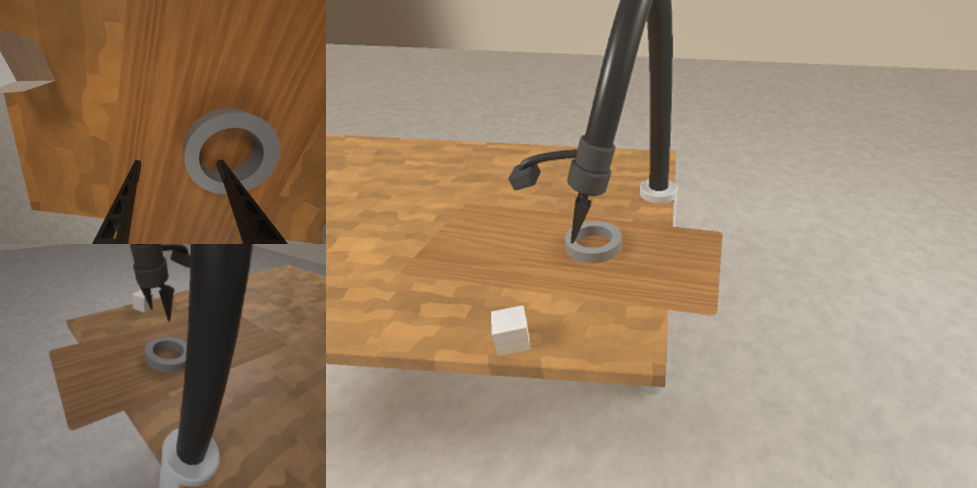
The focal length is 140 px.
From where the picture was taken, the block at (22, 63) is about 15 cm away.
From where the picture was taken, the point at (284, 159) is about 20 cm away.
The distance between the camera and the point at (289, 40) comes out to 16 cm.
Along the camera's viewing axis, the point at (254, 27) is 15 cm out.
Between the point at (23, 100) and the point at (274, 223), the more distant from the lens is the point at (274, 223).
